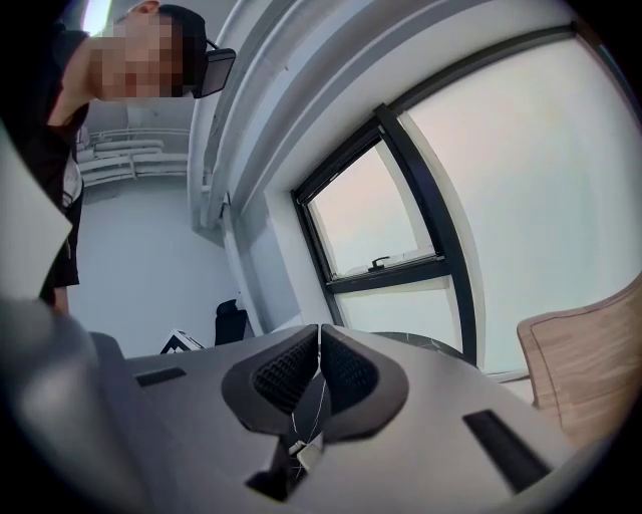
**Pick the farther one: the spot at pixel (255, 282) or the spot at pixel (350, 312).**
spot at pixel (255, 282)

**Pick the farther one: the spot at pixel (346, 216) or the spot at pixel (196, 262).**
spot at pixel (196, 262)

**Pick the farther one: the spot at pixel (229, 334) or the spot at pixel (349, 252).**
spot at pixel (229, 334)

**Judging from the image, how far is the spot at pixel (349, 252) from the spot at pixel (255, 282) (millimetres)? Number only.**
1142

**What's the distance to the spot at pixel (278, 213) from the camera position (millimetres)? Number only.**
1156

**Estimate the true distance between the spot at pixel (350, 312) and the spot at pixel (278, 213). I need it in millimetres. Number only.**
993

